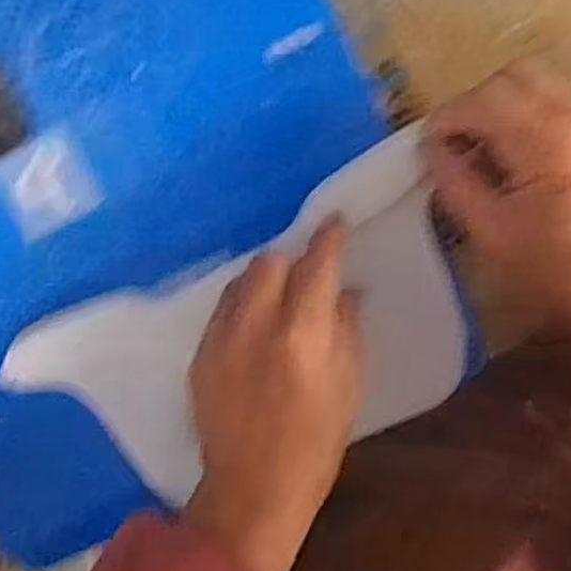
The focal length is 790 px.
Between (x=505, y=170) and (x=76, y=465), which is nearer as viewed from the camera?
(x=505, y=170)

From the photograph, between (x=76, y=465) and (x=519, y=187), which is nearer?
(x=519, y=187)

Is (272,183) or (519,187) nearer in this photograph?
(519,187)

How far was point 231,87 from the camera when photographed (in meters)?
0.41

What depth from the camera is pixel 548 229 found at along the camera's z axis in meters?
0.34

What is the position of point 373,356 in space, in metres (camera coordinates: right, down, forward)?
(0.048, 0.039, 0.433)

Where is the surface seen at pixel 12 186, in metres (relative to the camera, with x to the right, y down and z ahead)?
(-0.146, -0.052, 0.419)

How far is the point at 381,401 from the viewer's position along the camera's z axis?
1.431ft

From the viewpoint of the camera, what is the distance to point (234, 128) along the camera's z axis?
16.53 inches

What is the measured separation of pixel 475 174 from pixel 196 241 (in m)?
0.15

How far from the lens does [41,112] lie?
411 mm

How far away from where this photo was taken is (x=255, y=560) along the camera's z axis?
341 mm

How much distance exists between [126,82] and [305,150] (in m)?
0.10

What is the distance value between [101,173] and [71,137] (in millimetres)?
24

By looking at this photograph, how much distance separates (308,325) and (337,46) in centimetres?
15.3

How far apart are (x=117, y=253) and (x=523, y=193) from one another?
213 mm

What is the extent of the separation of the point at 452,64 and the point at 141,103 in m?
0.16

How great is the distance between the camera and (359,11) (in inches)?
16.17

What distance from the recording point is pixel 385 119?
42.2 centimetres

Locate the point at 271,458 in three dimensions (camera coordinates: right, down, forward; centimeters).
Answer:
(-0.7, 7.7, 34.6)

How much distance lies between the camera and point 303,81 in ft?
1.37
